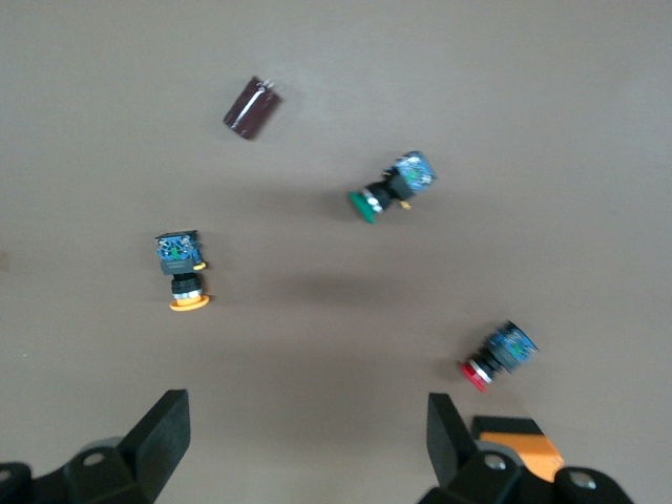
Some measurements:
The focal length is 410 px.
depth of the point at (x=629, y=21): 14.7 in
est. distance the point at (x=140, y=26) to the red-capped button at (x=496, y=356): 18.9 in
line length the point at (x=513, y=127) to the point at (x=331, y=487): 18.5 in
